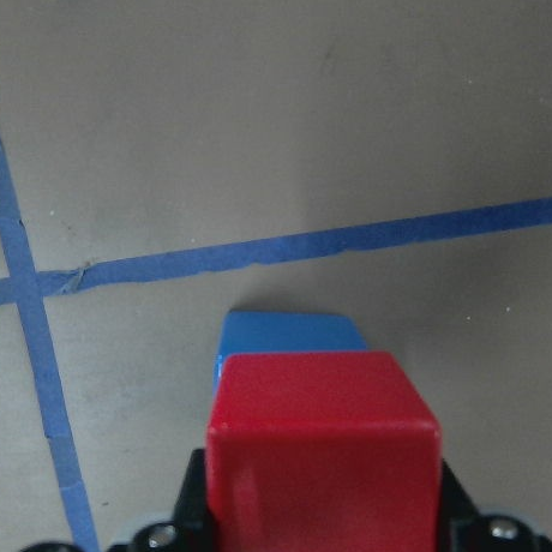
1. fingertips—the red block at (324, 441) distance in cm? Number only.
5.1
